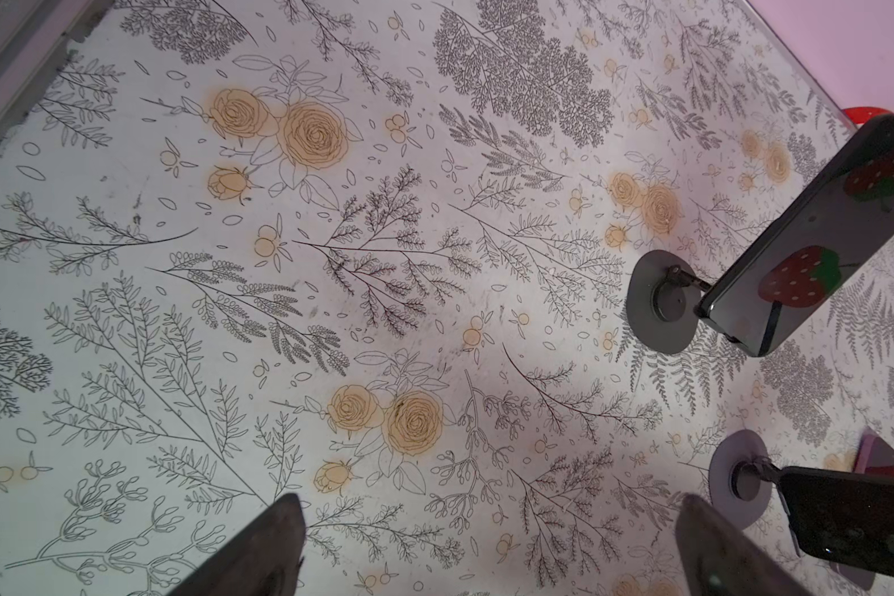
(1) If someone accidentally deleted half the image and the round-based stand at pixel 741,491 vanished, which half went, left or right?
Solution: right
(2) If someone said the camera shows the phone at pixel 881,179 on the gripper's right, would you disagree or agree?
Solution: agree
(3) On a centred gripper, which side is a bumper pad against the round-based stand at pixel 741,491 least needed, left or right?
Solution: left
